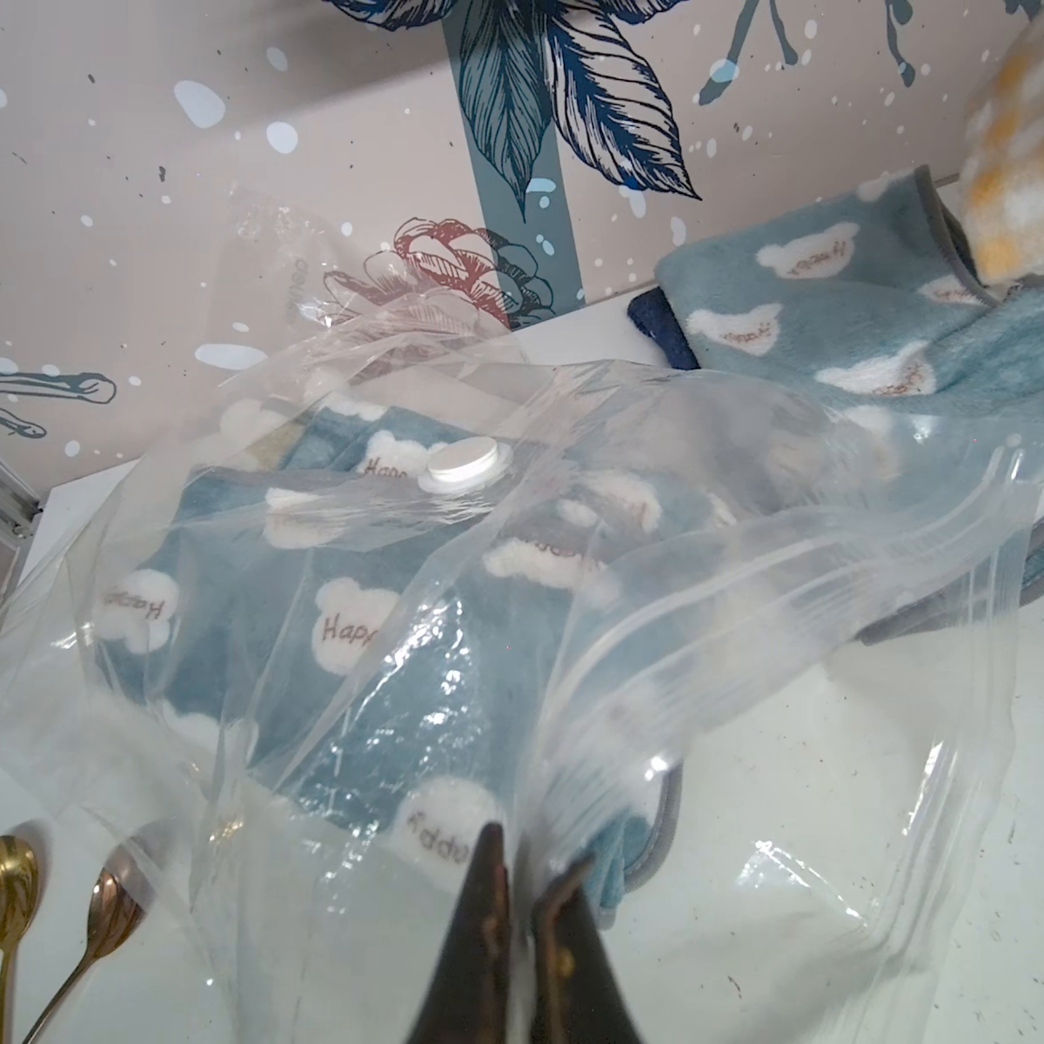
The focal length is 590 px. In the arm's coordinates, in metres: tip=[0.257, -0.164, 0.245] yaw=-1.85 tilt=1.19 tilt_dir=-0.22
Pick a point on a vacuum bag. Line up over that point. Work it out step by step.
Vacuum bag: at (767, 813)
Spot straight below the gripper: (598, 979)
Error right in the picture ≈ 0.093 m
Error up in the picture ≈ 0.062 m
Picture right, in the arm's axes = (cos(yaw), sin(yaw)) = (cos(-1.85), sin(-1.85)) = (-0.276, -0.961)
Picture up, in the arm's axes = (-sin(yaw), cos(yaw)) = (0.961, -0.276)
Move = error right × picture right + error up × picture up = 0.093 × (-0.276, -0.961) + 0.062 × (0.961, -0.276) = (0.034, -0.106) m
New position = tip + move = (0.257, -0.164) + (0.034, -0.106) = (0.291, -0.270) m
Length of the move = √(0.034² + (-0.106)²) = 0.111 m
Lined up before moving (within 0.02 m)? 0.111 ≥ 0.02, so no
